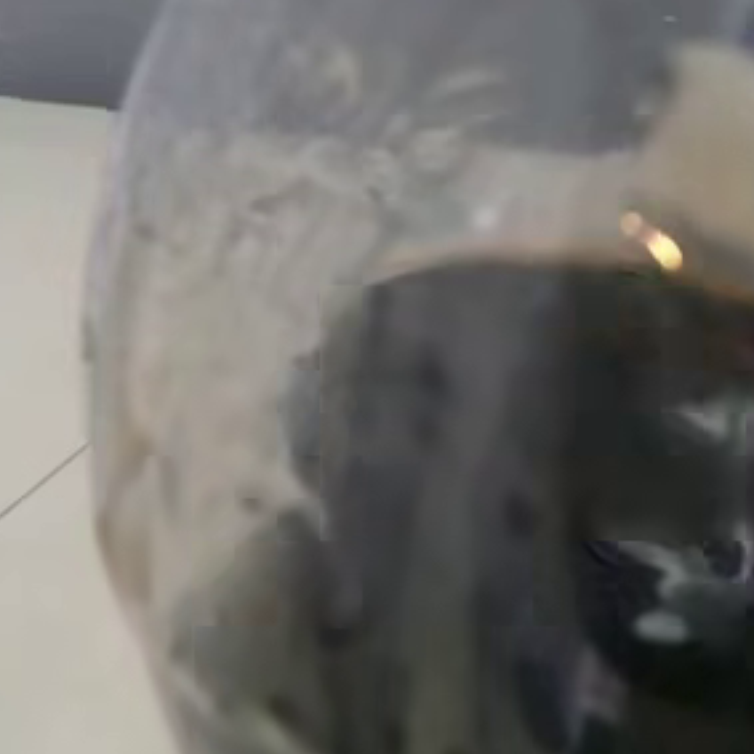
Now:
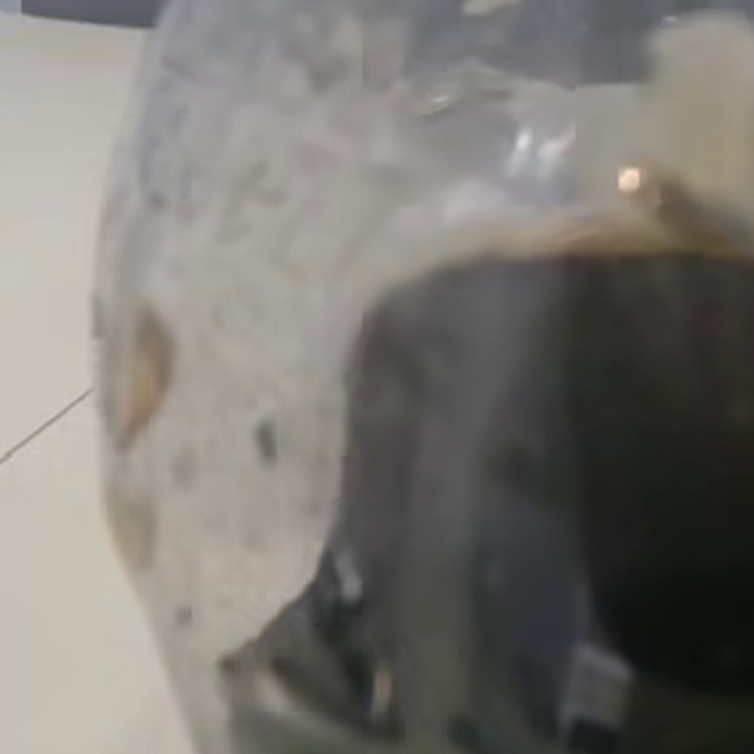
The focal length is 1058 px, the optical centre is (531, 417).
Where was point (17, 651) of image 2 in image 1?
[20, 688]
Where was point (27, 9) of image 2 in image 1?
out of view
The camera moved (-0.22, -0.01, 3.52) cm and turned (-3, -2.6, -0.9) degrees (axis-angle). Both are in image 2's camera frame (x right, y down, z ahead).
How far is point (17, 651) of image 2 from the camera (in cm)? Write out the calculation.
Match in image 1: (20, 688)
Lens distortion: small
With the camera's turn undone = (20, 688) rotated by (3, 2.6, 0.9) degrees = (80, 617)
Parallax in x = 80 - 17 = 63 px
Pixels from centre = 80 - 531 = -451 px
Depth = (focal length * move right - pixels from centre * move ahead) / parallax = (1058 * (-0.22) - (-451) * 3.52) / 63 = (-232.76 - (-1587.52)) / 63 = 1354.76 / 63 = 21.5 cm
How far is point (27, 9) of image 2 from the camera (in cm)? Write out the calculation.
Match in image 1: out of view, so can't triangulate
Estimated depth: about 70.6 cm
